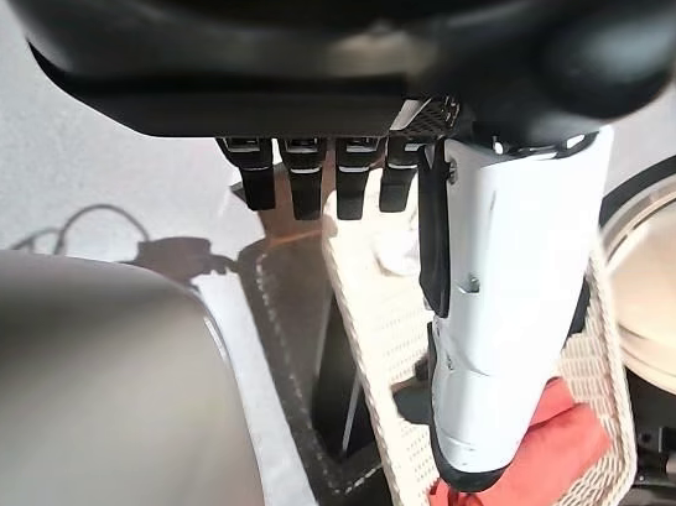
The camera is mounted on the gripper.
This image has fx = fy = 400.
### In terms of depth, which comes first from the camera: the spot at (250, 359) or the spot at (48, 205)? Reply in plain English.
Of the spot at (250, 359) and the spot at (48, 205), the one in front from the camera's view is the spot at (48, 205).

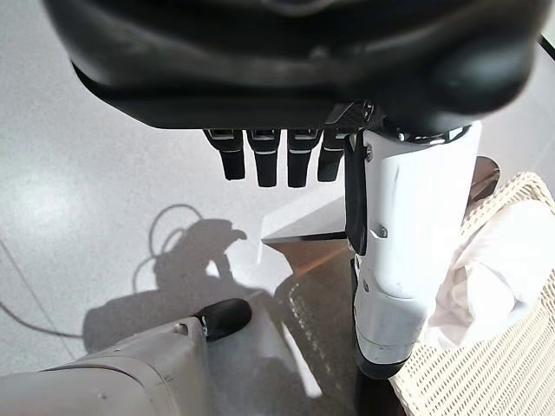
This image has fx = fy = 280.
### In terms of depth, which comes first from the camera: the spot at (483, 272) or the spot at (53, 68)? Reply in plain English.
Of the spot at (483, 272) and the spot at (53, 68), the one in front from the camera's view is the spot at (483, 272).

